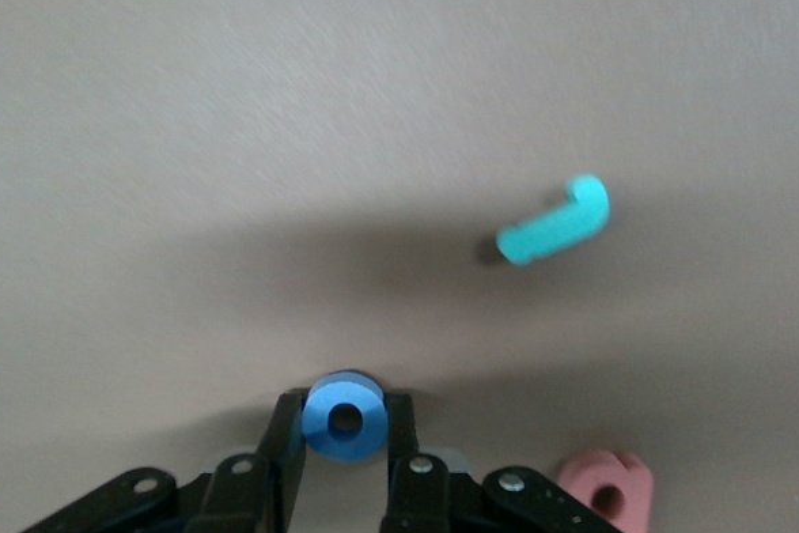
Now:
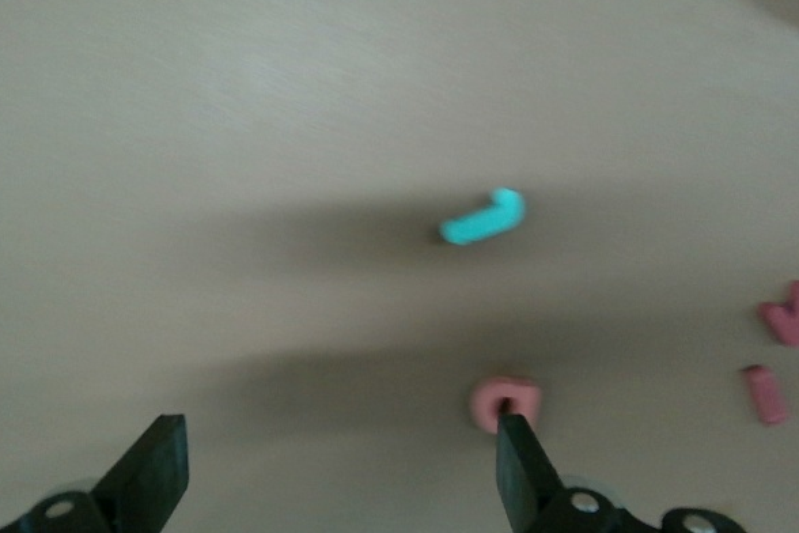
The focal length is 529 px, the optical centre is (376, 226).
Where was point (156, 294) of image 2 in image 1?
[105, 360]
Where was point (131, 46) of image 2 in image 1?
[51, 22]
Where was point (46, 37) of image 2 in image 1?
out of view
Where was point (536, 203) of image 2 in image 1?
[632, 198]
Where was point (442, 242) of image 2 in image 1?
[499, 262]
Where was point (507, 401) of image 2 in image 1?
[612, 492]
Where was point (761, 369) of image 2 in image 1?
out of view
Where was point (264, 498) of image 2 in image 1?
out of view
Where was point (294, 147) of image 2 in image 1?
[280, 143]
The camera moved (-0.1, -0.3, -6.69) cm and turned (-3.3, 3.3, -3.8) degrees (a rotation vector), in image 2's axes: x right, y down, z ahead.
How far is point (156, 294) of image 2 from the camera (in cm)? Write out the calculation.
Same point in image 1: (105, 360)
Lens distortion: small
Corrected for the turn = (105, 360) rotated by (3.3, -3.3, 3.8) degrees = (61, 312)
Shift in x = 61 − 156 = -95 px
Pixels from centre = 61 − 376 = -315 px
Depth = (focal length × move right − pixels from centre × move ahead) / shift = (529 × (-0.1) − (-315) × (-6.69)) / (-95) = (-52.9 − 2107.35) / (-95) = -2160.25 / (-95) = 22.7 cm
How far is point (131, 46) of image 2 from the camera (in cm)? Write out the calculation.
Same point in image 1: (51, 22)
Lens distortion: small
Corrected for the turn = (51, 22) rotated by (3.3, -3.3, 3.8) degrees = (15, -46)
Shift in x = 15 − 131 = -116 px
Pixels from centre = 15 − 376 = -361 px
Depth = (focal length × move right − pixels from centre × move ahead) / shift = (529 × (-0.1) − (-361) × (-6.69)) / (-116) = (-52.9 − 2415.09) / (-116) = -2467.99 / (-116) = 21.3 cm
